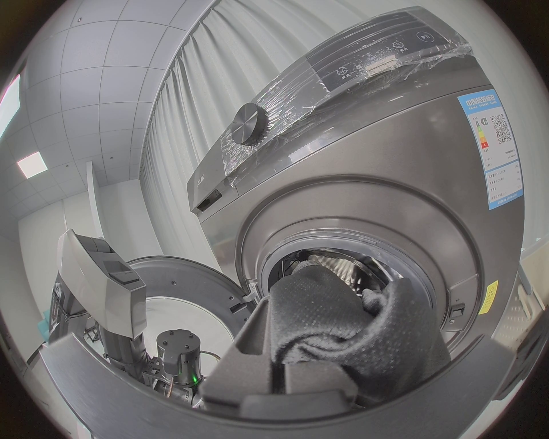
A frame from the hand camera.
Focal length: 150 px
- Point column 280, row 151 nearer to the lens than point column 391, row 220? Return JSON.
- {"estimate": false}
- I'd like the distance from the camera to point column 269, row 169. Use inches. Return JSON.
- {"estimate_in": 8}
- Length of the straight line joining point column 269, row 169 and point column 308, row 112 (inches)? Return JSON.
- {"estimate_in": 3}
